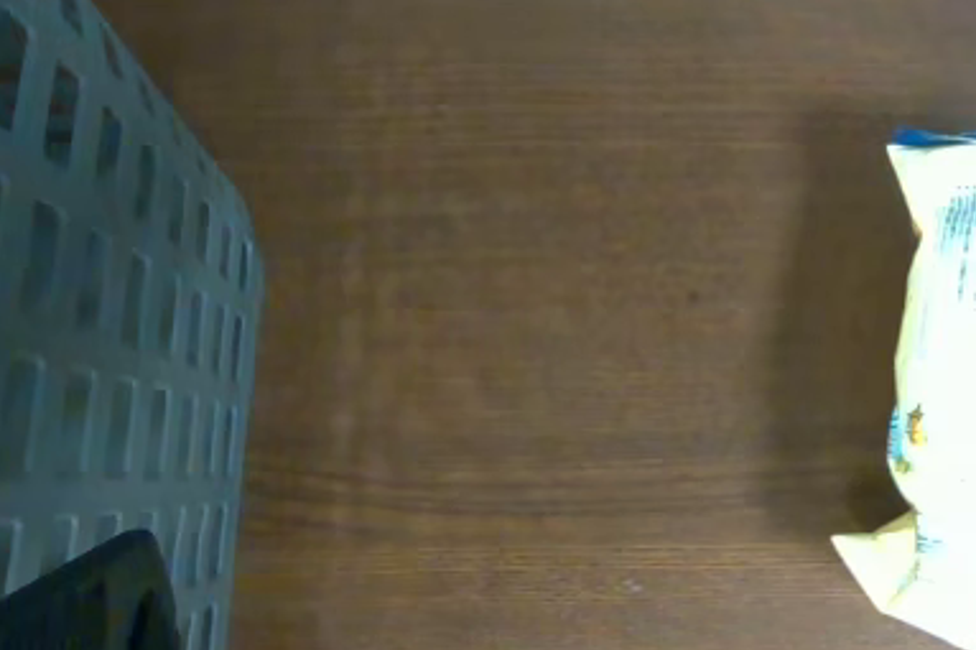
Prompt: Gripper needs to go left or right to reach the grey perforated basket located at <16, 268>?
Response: Left

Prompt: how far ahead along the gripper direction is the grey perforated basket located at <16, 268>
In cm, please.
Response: Around 9.5 centimeters

